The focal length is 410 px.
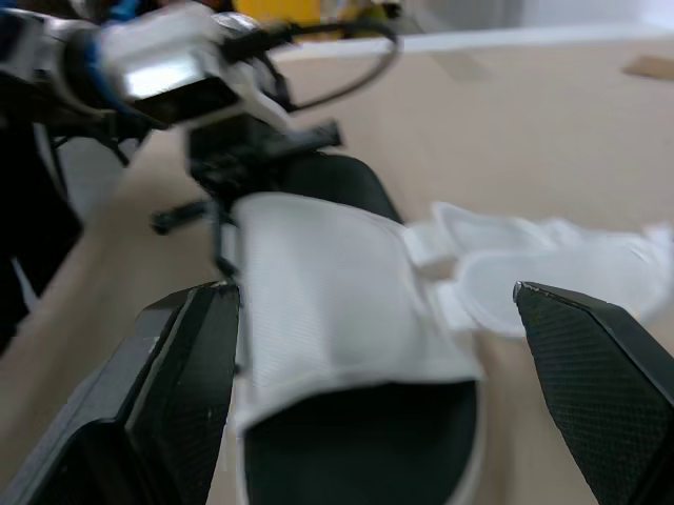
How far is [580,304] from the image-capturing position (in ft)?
0.249

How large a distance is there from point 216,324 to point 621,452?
0.074 m

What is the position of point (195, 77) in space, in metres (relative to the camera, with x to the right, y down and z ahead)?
(-0.061, -0.075, 0.175)

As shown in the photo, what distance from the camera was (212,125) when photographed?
0.205 metres

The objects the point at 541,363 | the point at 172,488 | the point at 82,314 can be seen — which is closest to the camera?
the point at 172,488

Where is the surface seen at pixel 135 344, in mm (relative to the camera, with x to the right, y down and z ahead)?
(-32, 15, 65)

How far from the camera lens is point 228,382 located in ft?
0.283

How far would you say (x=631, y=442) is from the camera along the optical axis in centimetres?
6.4

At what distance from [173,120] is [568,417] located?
19.6cm

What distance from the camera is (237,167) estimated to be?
20.8cm

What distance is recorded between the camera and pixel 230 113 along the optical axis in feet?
0.660

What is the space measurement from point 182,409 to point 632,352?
0.233 feet

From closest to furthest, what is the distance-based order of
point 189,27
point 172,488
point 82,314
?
1. point 172,488
2. point 189,27
3. point 82,314

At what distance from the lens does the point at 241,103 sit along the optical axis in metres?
0.198

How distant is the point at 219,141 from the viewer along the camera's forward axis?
0.673ft

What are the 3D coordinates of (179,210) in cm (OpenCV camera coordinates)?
(-8.7, -2.3, 22.6)

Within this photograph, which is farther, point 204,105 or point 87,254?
point 87,254

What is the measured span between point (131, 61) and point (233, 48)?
4.5 cm

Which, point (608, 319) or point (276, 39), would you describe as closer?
point (608, 319)

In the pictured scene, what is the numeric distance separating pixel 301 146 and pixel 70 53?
165 millimetres

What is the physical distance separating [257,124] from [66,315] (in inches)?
6.50

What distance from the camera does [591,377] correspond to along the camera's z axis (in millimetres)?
73

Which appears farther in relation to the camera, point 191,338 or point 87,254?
point 87,254
